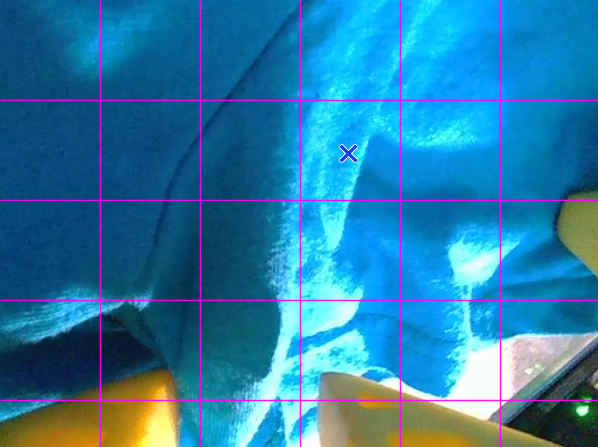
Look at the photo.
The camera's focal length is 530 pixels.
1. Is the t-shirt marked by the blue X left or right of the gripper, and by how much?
0.018 metres to the right
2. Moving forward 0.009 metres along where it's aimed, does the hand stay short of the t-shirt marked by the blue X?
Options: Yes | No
Yes
